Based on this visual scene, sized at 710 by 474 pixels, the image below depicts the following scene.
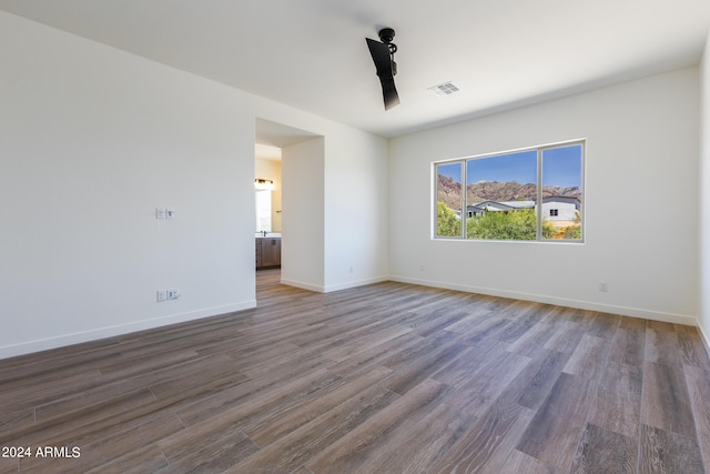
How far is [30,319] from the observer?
2.63 m

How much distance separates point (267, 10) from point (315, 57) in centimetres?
74

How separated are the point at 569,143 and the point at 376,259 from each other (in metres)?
3.47

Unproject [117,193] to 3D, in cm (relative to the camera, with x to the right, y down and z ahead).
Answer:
(-231, -42, 305)

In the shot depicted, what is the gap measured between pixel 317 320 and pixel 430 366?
156 cm

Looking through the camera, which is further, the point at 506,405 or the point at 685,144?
the point at 685,144

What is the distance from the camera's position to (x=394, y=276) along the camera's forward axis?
613cm

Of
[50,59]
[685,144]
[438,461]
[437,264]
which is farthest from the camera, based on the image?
[437,264]

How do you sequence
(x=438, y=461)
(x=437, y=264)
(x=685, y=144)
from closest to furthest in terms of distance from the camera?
(x=438, y=461)
(x=685, y=144)
(x=437, y=264)

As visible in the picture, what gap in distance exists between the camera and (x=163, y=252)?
11.0ft

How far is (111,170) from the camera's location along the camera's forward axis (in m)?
3.02

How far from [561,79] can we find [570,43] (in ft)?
2.65

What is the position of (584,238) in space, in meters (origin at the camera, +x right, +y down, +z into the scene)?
(2.96, 0.01, 4.06)

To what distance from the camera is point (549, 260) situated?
14.2ft

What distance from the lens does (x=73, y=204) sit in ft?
9.25

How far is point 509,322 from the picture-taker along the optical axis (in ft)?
11.4

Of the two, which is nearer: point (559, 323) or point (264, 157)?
point (559, 323)

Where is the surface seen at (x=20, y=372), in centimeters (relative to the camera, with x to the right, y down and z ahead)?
(-243, 99, 229)

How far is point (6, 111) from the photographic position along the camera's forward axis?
2527 mm

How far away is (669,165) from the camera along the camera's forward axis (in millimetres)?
3465

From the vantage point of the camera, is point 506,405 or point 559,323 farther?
point 559,323

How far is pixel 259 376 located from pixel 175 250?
1964mm

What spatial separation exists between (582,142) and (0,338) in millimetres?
6365
